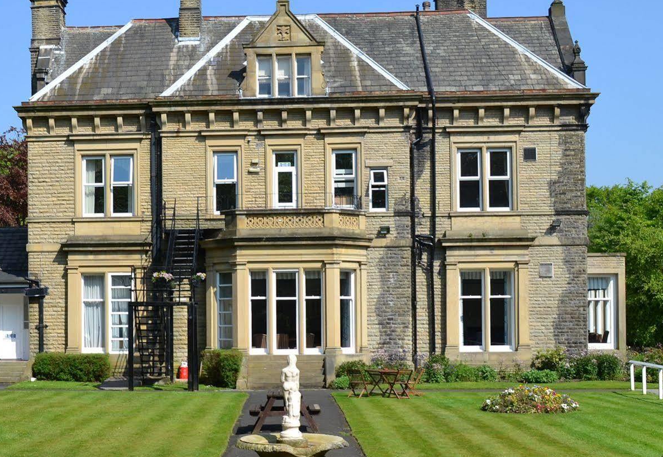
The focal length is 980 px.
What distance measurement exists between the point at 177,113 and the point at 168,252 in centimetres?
440

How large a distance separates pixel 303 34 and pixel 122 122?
20.8ft

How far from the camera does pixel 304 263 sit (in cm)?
2867

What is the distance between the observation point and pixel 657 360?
29.3m

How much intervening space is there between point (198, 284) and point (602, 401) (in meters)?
12.6

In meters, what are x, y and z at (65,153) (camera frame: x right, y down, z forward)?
(-8.47, -2.40, 30.83)

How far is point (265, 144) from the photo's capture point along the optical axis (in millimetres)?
30617

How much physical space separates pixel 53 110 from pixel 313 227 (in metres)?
9.16

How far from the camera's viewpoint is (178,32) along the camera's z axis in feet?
109

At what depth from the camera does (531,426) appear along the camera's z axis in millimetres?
18945

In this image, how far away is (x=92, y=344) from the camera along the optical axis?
101 feet

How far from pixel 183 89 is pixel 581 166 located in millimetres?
12628

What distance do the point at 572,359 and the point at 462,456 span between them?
1583 centimetres

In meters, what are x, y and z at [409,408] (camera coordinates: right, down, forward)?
(1.75, 4.05, 22.03)

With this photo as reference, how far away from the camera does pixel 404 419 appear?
20091mm

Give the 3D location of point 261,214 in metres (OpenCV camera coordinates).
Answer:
(-2.06, -0.42, 28.75)

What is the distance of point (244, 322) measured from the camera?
2869 centimetres

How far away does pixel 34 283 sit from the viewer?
30.5 meters
